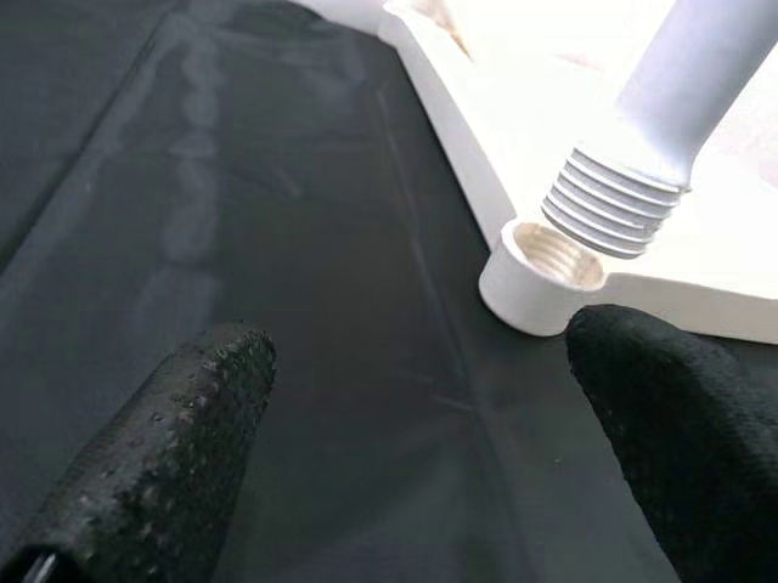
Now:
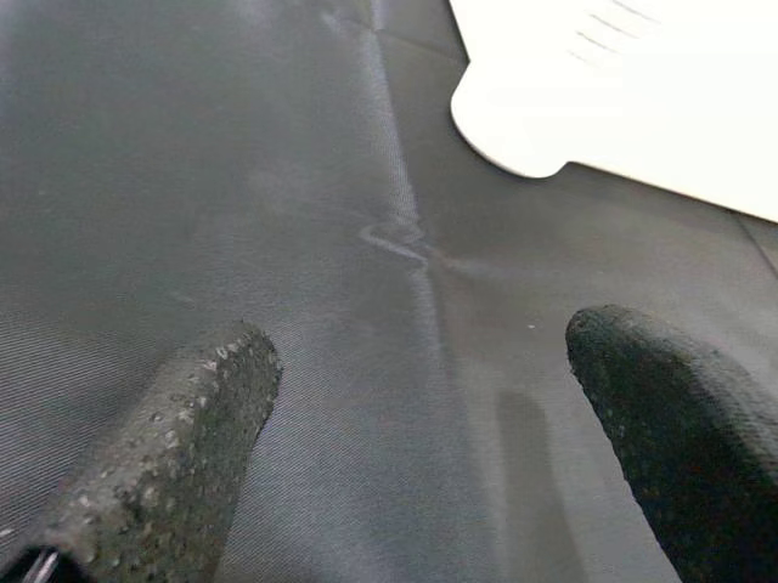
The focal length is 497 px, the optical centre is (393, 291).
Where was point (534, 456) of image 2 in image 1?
[577, 568]
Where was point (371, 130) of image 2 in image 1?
[424, 312]
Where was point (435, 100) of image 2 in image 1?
[467, 281]
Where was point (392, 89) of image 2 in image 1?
[434, 277]
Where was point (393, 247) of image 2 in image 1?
[450, 404]
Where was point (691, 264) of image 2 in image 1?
hidden
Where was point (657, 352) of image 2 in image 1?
on the gripper
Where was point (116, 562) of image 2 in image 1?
on the gripper
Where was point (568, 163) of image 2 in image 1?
hidden
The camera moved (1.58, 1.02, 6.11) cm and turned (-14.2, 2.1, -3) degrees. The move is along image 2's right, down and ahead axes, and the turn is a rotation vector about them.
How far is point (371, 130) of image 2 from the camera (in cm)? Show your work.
Same point in image 1: (424, 312)
Lens distortion: small
Without the rotation = (424, 312) rotated by (14.2, -2.1, 3) degrees = (408, 189)
Shift in y = 189 - 130 = 59 px
Pixels from centre = 189 - 291 = -102 px
Depth = (focal length * move down - pixels from centre * move ahead) / shift = (497 * 1.02 - (-102) * 6.11) / 59 = (506.94 - (-623.22)) / 59 = 1130.16 / 59 = 19.2 cm
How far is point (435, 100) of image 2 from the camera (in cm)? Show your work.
Same point in image 1: (467, 281)
Lens distortion: small
Without the rotation = (467, 281) rotated by (14.2, -2.1, 3) degrees = (454, 159)
Shift in y = 159 - 100 = 59 px
Pixels from centre = 159 - 291 = -132 px
Depth = (focal length * move down - pixels from centre * move ahead) / shift = (497 * 1.02 - (-132) * 6.11) / 59 = (506.94 - (-806.52)) / 59 = 1313.46 / 59 = 22.3 cm
